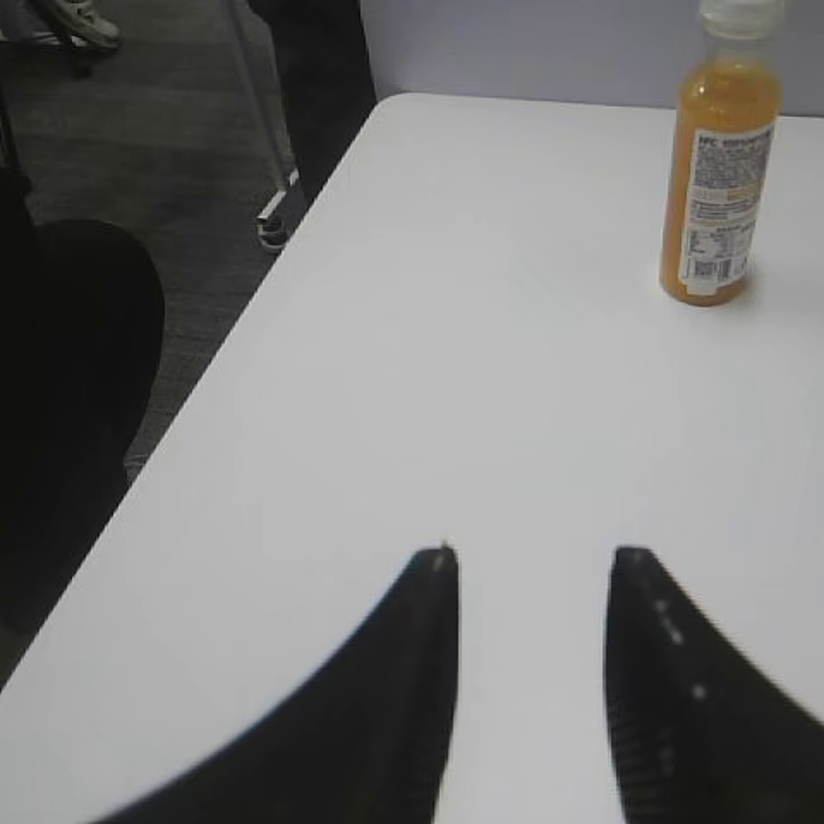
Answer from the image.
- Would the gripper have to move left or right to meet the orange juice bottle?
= right
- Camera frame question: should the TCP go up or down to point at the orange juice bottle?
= up
